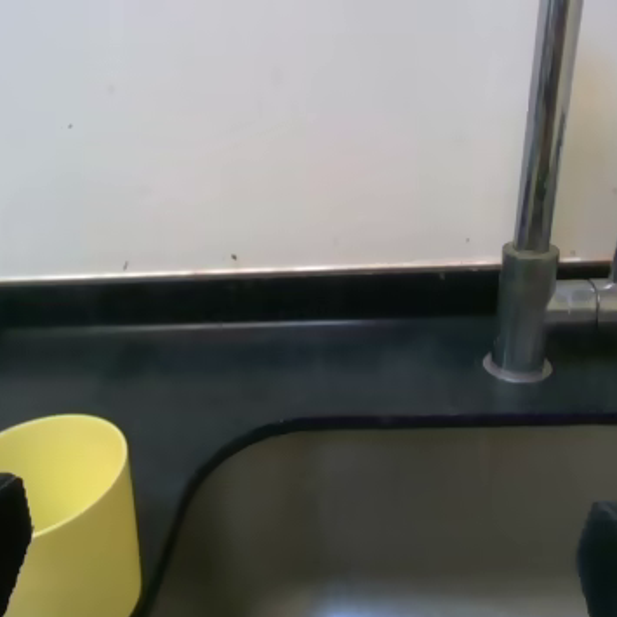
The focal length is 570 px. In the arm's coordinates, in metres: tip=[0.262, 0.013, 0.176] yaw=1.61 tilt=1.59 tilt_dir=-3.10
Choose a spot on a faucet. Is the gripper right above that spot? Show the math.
Faucet: at (543, 301)
Where the gripper would land: below the picture
Offset right in the picture ≈ 0.147 m
Offset up in the picture ≈ 0.281 m
Picture right, in the arm's axes = (cos(yaw), sin(yaw)) = (cos(1.61), sin(1.61)) = (-0.039, 0.999)
Picture up, in the arm's axes = (-sin(yaw), cos(yaw)) = (-0.999, -0.039)
Move = offset right * picture right + offset up * picture up = 0.147 * (-0.039, 0.999) + 0.281 * (-0.999, -0.039) = (-0.286, 0.136) m
Target = tip + move = (0.262, 0.013) + (-0.286, 0.136) = (-0.024, 0.149) m
Length of the move = sqrt((-0.286)^2 + 0.136^2) = 0.317 m
Lined up (within 0.02 m)? 0.317 >= 0.02, so no
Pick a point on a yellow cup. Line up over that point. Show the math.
Yellow cup: at (65, 451)
Where the gripper would land: below the picture
Offset right in the picture ≈ -0.123 m
Offset up in the picture ≈ 0.128 m
Picture right, in the arm's axes = (cos(yaw), sin(yaw)) = (cos(1.61), sin(1.61)) = (-0.039, 0.999)
Picture up, in the arm's axes = (-sin(yaw), cos(yaw)) = (-0.999, -0.039)
Move = offset right * picture right + offset up * picture up = -0.123 * (-0.039, 0.999) + 0.128 * (-0.999, -0.039) = (-0.123, -0.128) m
Target = tip + move = (0.262, 0.013) + (-0.123, -0.128) = (0.139, -0.115) m
Length of the move = sqrt((-0.123)^2 + (-0.128)^2) = 0.178 m
Lined up already (within 0.02 m)? 0.178 >= 0.02, so no
